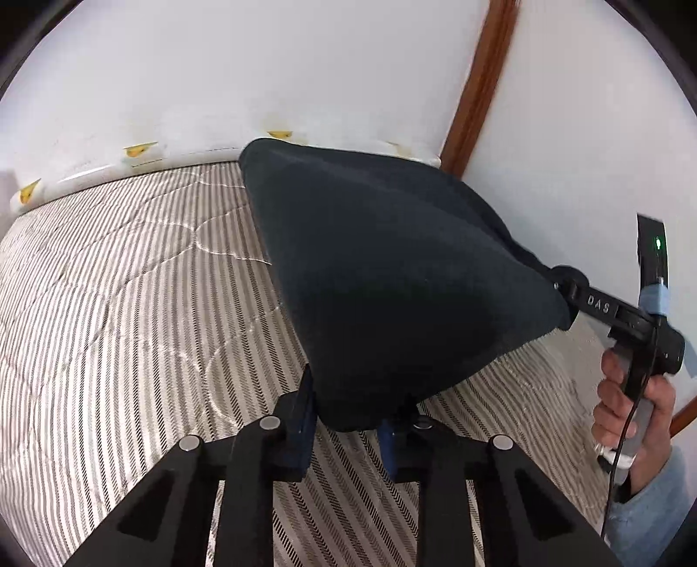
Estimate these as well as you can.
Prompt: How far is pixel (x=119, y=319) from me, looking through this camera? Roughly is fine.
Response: 14 centimeters.

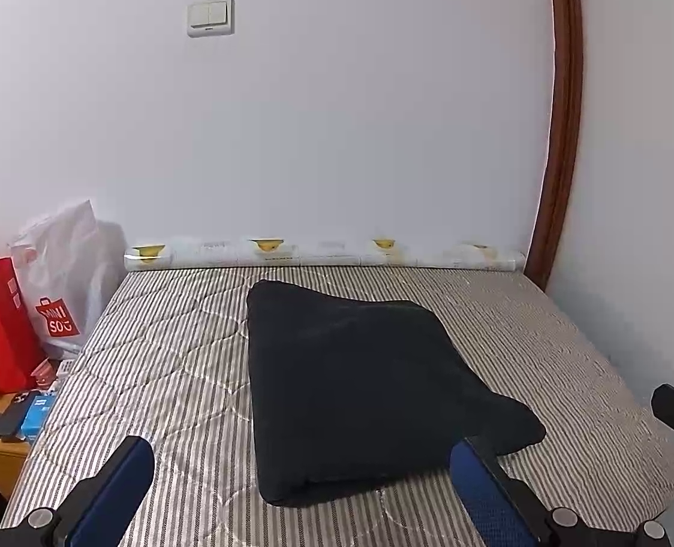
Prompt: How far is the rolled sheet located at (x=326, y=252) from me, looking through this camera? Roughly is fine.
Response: 71 centimeters.

